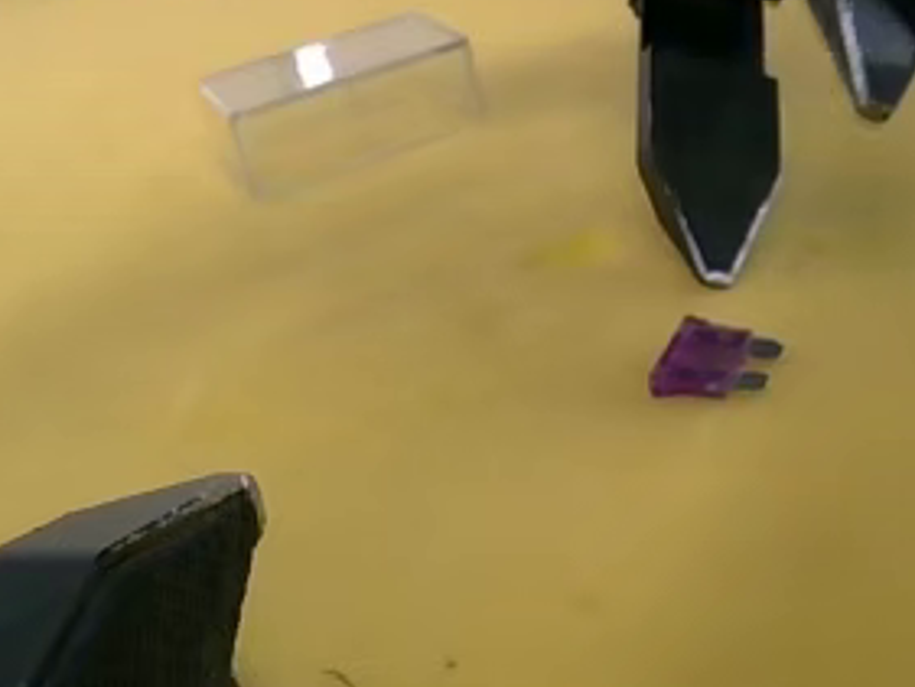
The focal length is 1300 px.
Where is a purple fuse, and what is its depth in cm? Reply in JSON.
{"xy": [711, 359], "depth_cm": 22.3}
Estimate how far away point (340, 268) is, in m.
0.283
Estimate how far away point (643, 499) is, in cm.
19.5
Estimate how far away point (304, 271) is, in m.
0.285
